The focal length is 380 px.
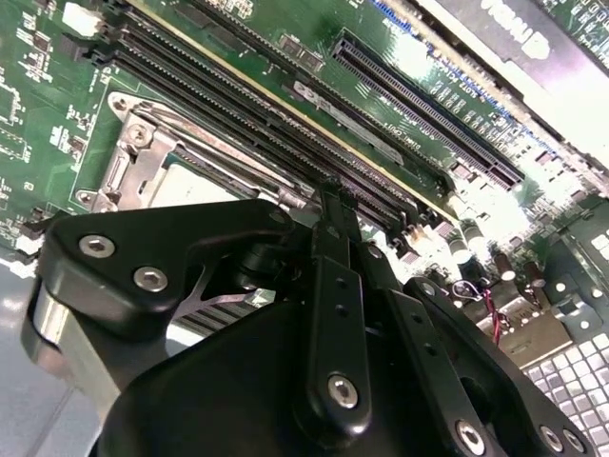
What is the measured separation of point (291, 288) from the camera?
104 mm

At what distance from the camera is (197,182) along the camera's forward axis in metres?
0.161

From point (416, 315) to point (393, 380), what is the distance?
0.75 inches

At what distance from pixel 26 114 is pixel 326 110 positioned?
5.02 inches

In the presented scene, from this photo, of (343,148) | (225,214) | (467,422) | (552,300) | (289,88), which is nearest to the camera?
(467,422)

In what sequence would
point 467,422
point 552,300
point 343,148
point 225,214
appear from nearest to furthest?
point 467,422
point 225,214
point 343,148
point 552,300

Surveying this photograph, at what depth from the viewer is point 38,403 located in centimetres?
17.1

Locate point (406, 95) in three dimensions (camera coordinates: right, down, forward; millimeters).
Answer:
(36, -45, 130)

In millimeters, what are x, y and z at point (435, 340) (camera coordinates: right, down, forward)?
(30, 26, 86)

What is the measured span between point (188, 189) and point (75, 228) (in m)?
0.092

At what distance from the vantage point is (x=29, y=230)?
0.175 metres

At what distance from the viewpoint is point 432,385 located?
0.072m

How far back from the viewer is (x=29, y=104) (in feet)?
0.505

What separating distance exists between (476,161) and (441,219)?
1.01 inches

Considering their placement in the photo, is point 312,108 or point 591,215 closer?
point 312,108

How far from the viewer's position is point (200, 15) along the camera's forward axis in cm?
12.5

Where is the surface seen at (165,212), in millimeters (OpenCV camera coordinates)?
(-34, -3, 91)

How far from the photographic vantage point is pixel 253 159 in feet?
0.527

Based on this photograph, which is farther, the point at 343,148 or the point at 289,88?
the point at 343,148

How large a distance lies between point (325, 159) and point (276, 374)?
0.103 m

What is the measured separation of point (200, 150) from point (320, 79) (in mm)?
57

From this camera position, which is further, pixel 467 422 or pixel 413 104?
pixel 413 104

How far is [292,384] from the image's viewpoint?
6.8 centimetres
